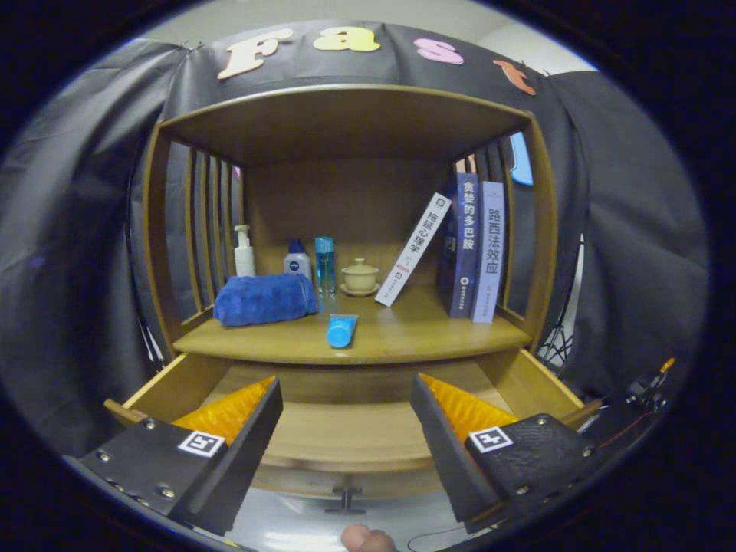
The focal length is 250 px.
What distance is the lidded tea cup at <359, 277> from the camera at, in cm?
approximately 52.3 cm

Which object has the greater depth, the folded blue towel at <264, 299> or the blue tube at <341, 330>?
the folded blue towel

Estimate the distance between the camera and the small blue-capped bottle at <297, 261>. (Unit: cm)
approximately 55.5 cm

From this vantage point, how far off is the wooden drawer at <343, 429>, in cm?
approximately 27.8 cm

